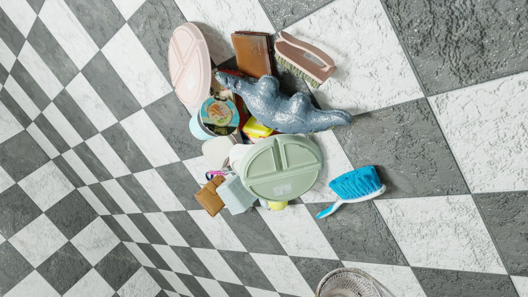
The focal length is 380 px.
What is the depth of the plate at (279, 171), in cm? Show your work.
Edges: (236, 169), (321, 169)
Real size ≈ 23.0 cm
Size in pixels = 321 - 236 = 85 px
Depth = focal length * real size / size in pixels = 380 * 23.0 / 85 = 102.8 cm
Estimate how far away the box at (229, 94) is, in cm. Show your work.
Edges: (225, 68), (234, 133)
Real size ≈ 18.3 cm
Size in pixels = sqrt((234 - 225)^2 + (133 - 68)^2) = 66 px
Depth = focal length * real size / size in pixels = 380 * 18.3 / 66 = 105.4 cm
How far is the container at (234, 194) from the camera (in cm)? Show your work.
Edges: (223, 181), (246, 210)
Real size ≈ 12.8 cm
Size in pixels = sqrt((246 - 223)^2 + (210 - 181)^2) = 37 px
Depth = focal length * real size / size in pixels = 380 * 12.8 / 37 = 131.5 cm
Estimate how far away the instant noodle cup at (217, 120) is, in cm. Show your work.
Edges: (189, 122), (239, 121)
Real size ≈ 13.5 cm
Size in pixels = sqrt((239 - 189)^2 + (122 - 121)^2) = 50 px
Depth = focal length * real size / size in pixels = 380 * 13.5 / 50 = 102.6 cm
